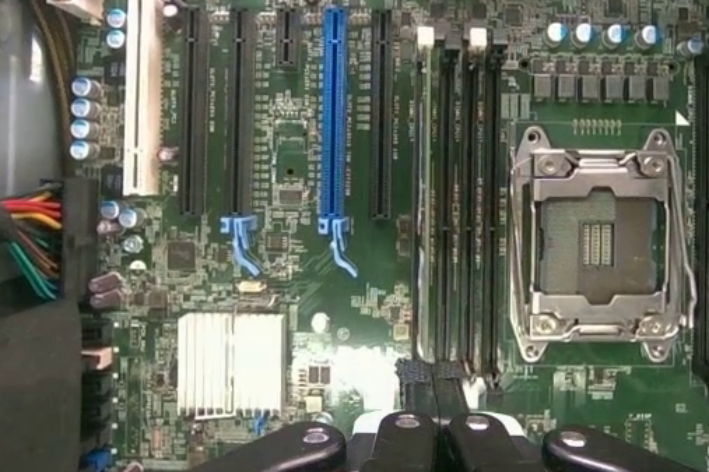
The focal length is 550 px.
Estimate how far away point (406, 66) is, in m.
0.25
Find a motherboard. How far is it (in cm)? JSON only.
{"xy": [462, 138], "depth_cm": 24.4}
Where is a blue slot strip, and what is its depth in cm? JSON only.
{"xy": [330, 215], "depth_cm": 23.6}
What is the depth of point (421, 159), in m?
0.24
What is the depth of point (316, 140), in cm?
24.6
